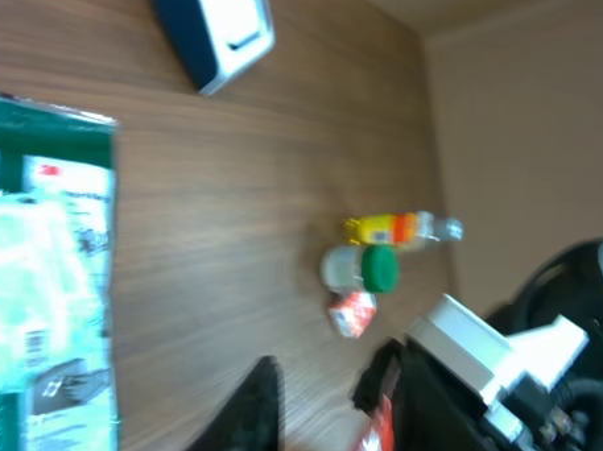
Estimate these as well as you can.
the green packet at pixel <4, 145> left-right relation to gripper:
left
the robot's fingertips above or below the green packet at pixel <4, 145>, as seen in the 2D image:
below
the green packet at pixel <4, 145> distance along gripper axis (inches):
8.2
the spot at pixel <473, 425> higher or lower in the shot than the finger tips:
lower
